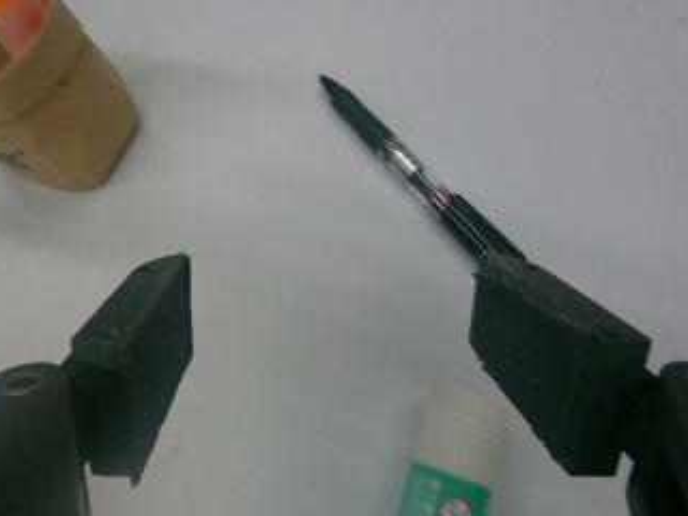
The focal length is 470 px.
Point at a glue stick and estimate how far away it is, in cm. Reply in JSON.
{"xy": [456, 463], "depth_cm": 14.0}
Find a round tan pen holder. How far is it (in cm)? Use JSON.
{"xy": [37, 106], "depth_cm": 19.0}
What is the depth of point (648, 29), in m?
0.21
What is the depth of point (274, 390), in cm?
18.3
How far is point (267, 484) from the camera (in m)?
0.17
